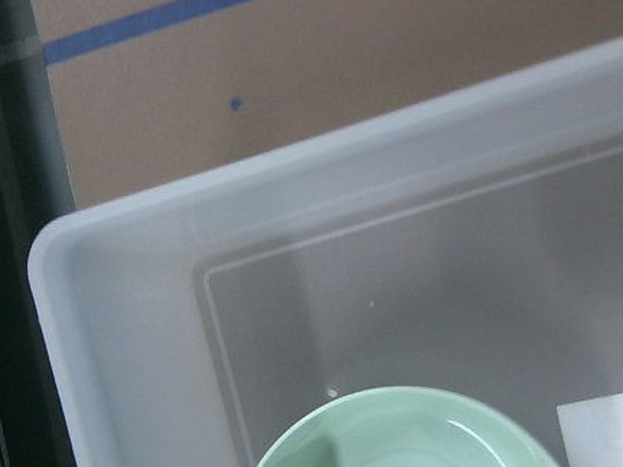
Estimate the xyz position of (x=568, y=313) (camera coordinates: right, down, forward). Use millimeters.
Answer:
(99, 31, 258)

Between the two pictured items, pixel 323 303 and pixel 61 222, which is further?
pixel 323 303

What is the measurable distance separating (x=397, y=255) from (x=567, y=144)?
0.08m

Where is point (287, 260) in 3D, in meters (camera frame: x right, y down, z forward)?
(-0.010, 0.011, 0.275)

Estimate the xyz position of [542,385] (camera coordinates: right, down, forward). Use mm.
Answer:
(89, 59, 258)

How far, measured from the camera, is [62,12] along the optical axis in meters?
0.30

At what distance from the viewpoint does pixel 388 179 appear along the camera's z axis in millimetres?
270

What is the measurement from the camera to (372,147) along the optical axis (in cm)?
17.7

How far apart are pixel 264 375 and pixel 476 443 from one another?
3.45 inches

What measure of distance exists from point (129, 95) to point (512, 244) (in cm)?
17.2

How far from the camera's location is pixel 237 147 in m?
0.28

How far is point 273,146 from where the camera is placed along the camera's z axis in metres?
0.28

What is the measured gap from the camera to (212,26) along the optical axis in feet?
0.94

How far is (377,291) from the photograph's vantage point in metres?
0.27

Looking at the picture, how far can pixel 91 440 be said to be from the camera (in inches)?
6.91

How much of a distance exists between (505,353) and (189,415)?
131mm

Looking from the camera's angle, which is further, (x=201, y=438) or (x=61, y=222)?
(x=201, y=438)

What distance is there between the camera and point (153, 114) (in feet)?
0.95

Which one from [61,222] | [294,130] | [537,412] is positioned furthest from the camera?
[294,130]

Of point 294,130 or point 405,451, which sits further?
point 294,130

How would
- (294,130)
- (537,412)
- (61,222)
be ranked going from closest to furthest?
(61,222) → (537,412) → (294,130)

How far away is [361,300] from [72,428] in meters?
0.13

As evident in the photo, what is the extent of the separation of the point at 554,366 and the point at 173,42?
205mm
